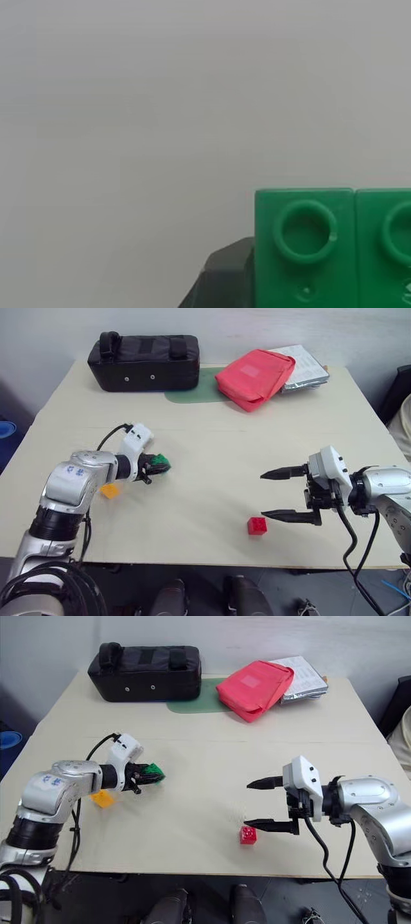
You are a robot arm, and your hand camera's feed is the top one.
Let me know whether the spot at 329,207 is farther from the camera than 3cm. yes
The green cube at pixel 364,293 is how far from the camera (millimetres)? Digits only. 74
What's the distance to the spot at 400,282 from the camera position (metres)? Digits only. 0.073
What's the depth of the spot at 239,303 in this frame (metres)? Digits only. 0.070
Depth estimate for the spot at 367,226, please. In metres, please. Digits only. 0.077
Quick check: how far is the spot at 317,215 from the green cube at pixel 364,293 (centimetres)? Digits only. 1.4
